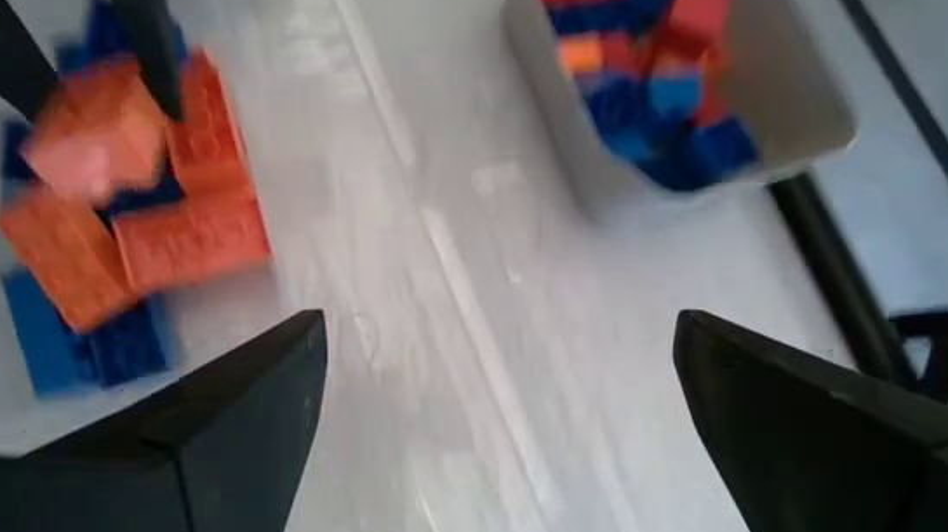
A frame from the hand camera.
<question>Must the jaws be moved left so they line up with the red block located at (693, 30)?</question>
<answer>no</answer>
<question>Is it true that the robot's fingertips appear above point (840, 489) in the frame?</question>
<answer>yes</answer>
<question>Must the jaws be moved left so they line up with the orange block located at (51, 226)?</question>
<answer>yes</answer>
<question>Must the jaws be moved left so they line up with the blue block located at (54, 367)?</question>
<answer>yes</answer>
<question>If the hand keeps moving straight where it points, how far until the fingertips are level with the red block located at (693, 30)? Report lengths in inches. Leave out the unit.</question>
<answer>9.9</answer>
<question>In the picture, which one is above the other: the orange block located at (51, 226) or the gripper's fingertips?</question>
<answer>the orange block located at (51, 226)</answer>
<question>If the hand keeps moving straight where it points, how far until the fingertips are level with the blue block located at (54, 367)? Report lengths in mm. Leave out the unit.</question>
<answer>128</answer>
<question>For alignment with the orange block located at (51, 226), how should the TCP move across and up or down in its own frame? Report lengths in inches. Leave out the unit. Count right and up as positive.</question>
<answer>[-7.4, -0.9]</answer>
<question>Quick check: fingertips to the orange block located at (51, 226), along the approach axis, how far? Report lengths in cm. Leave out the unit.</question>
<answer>14.2</answer>
